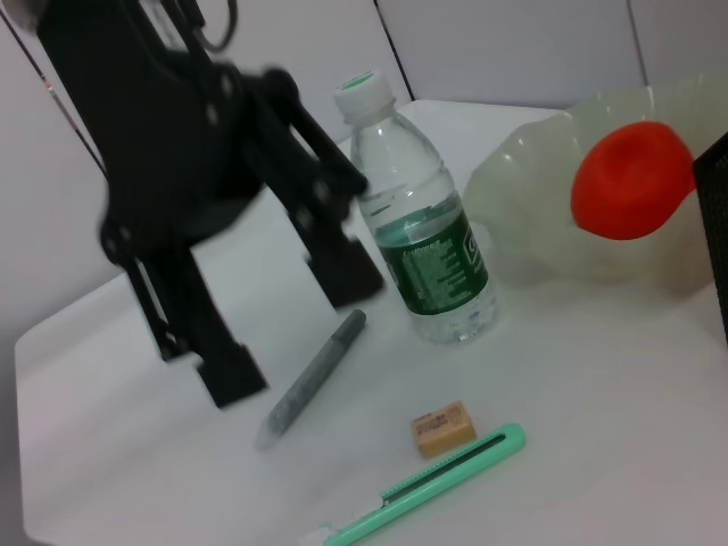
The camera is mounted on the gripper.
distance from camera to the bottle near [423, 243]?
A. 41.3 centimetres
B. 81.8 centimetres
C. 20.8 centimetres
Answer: A
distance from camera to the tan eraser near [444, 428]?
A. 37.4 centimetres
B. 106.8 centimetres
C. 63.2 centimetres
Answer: A
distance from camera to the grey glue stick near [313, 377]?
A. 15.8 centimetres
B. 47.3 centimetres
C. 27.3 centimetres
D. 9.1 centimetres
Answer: B
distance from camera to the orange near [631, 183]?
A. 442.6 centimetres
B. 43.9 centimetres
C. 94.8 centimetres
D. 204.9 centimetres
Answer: B
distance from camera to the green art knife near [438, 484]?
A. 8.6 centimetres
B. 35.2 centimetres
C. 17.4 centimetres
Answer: B
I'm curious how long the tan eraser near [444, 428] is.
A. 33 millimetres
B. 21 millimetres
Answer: A
